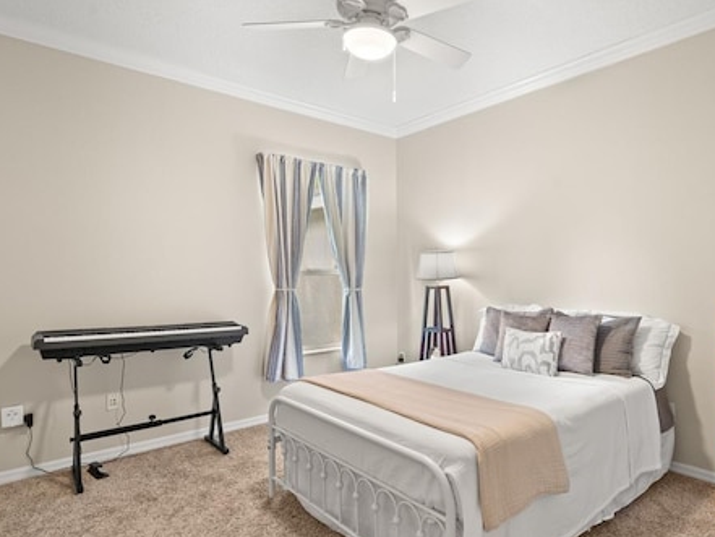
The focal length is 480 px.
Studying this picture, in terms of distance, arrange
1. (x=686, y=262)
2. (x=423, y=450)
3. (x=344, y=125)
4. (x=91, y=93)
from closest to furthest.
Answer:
(x=423, y=450) < (x=686, y=262) < (x=91, y=93) < (x=344, y=125)

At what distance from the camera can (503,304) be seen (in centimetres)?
396

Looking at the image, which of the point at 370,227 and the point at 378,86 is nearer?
the point at 378,86

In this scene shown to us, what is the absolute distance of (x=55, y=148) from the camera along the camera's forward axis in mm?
3447

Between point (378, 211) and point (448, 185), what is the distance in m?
0.84

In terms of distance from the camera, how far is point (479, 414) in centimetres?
204

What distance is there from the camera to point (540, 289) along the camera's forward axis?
3.65 meters

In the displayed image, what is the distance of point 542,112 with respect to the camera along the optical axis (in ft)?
12.0

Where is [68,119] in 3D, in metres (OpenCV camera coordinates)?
(-1.88, -0.99, 3.50)

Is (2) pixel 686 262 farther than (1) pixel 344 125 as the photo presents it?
No

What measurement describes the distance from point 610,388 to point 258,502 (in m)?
2.05

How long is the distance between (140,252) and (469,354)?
99.7 inches

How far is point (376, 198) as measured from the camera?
503cm

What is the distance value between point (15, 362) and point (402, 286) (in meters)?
3.19

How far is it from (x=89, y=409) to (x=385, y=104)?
3.35 metres

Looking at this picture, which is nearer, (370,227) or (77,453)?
(77,453)

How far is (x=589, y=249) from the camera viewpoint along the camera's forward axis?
332 centimetres

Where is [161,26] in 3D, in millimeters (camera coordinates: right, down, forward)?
(-1197, -1507, 3222)

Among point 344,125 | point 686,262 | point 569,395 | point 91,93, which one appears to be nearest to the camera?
point 569,395

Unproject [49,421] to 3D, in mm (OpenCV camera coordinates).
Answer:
(-1959, 993, 3374)

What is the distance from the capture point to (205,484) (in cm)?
306

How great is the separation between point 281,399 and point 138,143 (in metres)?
2.24

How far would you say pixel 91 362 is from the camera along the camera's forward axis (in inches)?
138
